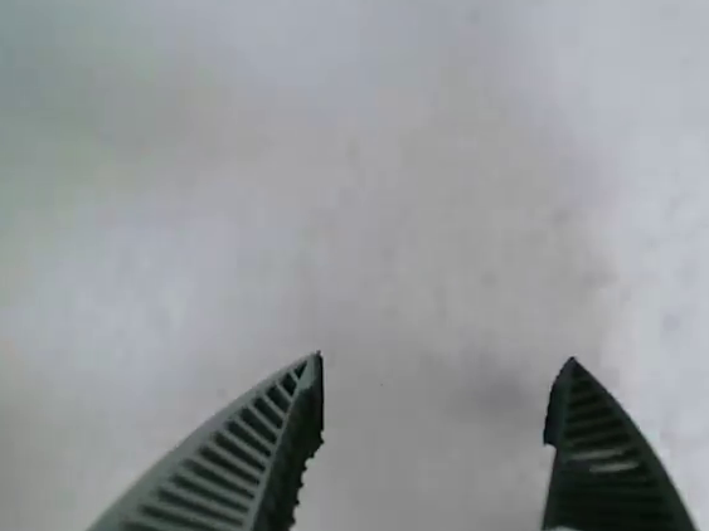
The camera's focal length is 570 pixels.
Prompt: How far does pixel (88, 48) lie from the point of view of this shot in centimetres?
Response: about 19.0 cm

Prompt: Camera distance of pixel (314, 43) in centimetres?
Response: about 19.9 cm

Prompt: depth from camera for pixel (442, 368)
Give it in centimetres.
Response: about 22.1 cm

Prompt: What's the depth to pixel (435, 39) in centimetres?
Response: about 20.4 cm

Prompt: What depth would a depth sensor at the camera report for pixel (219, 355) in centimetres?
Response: about 21.0 cm

